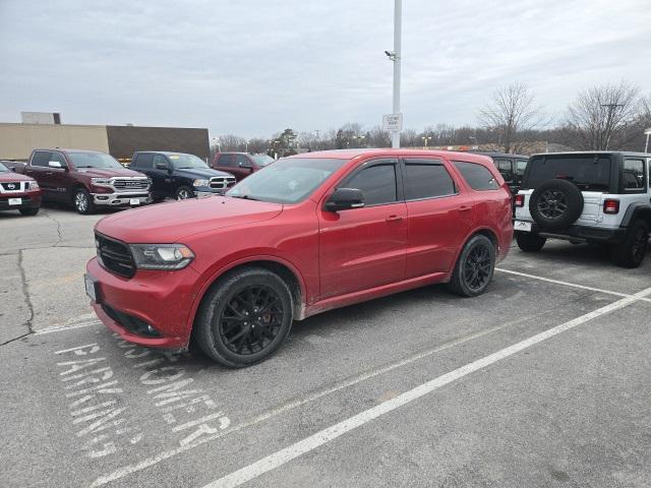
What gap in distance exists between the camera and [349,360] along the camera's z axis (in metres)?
3.65

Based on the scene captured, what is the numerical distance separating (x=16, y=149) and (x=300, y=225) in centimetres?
5170

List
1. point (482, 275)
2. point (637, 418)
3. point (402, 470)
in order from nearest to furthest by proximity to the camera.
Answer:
1. point (402, 470)
2. point (637, 418)
3. point (482, 275)

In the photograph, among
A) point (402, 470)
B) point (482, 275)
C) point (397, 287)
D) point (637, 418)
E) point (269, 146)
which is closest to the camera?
point (402, 470)

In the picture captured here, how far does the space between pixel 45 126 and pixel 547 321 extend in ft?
173

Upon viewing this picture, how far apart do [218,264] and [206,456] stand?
1.30 meters

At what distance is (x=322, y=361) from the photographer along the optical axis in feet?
11.9

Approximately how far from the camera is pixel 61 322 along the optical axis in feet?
14.7

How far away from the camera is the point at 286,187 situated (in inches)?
167

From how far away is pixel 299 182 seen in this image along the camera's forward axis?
4230 mm

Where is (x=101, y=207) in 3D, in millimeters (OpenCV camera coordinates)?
(-6964, -1121, 13594)

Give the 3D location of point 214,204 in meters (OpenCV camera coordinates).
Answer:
(-1.00, -0.35, 3.94)

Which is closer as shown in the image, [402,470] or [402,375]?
[402,470]

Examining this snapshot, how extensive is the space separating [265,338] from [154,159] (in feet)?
42.1

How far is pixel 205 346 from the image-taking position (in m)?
3.30

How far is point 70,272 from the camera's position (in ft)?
20.5

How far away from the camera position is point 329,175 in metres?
4.11

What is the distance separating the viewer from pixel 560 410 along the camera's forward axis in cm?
293

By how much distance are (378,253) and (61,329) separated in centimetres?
319

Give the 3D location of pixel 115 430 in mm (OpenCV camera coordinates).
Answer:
(-1297, 1152, 2703)

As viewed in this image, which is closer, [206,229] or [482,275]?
[206,229]

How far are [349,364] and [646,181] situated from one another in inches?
249

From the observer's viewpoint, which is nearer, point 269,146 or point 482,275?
point 482,275
